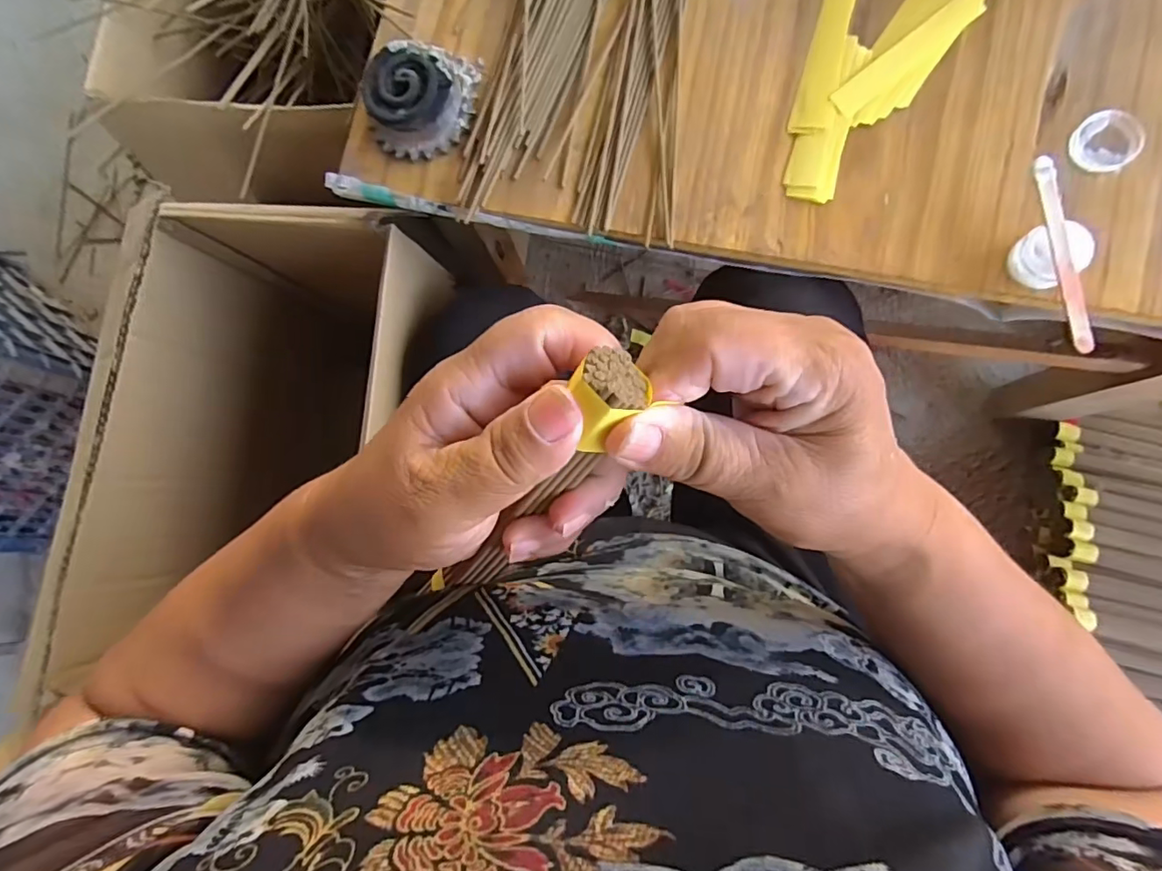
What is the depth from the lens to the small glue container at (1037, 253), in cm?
34.8
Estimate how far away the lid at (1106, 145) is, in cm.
35.8
